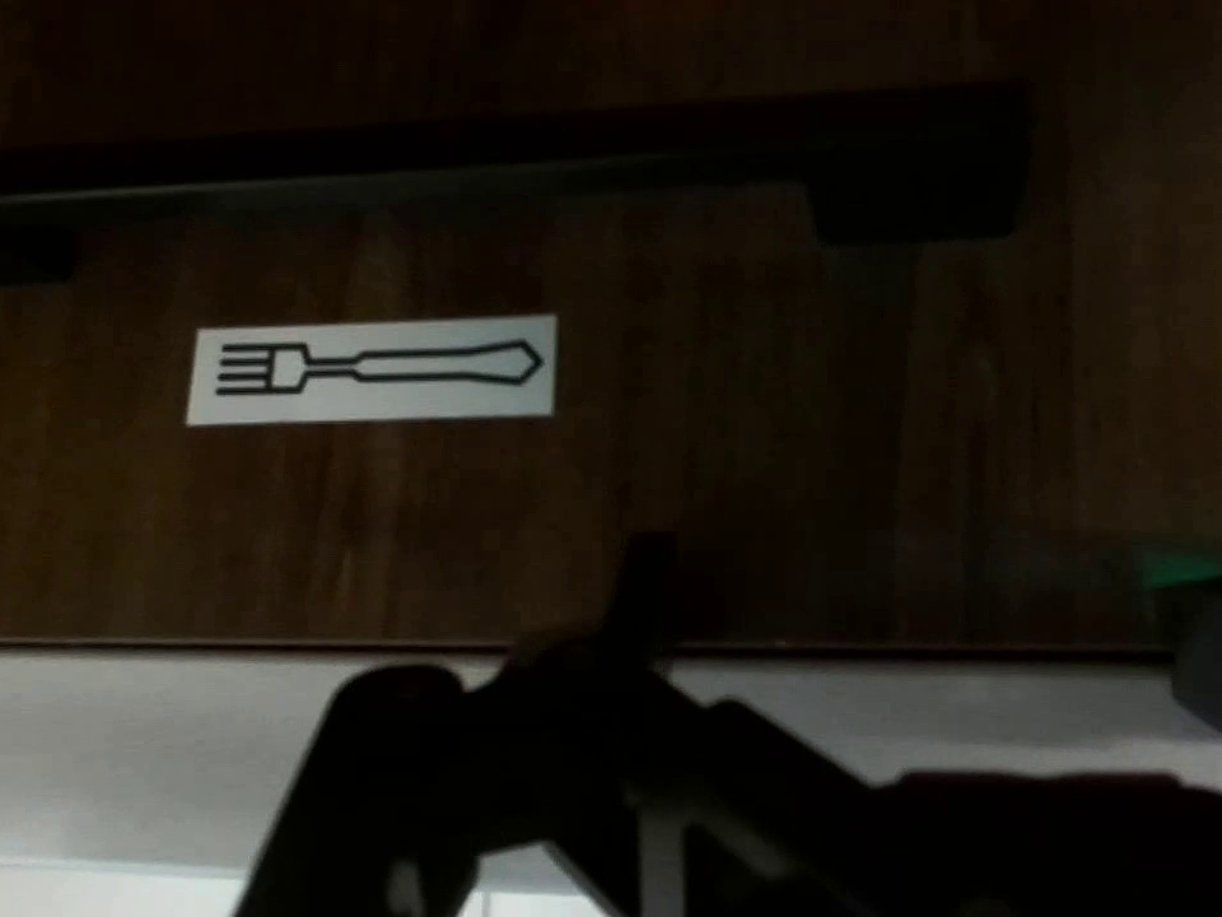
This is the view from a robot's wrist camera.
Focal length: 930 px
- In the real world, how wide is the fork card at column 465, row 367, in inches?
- 0.7 inches.
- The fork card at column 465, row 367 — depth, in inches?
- 6.7 inches.
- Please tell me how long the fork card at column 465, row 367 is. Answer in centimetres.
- 7.1 centimetres.
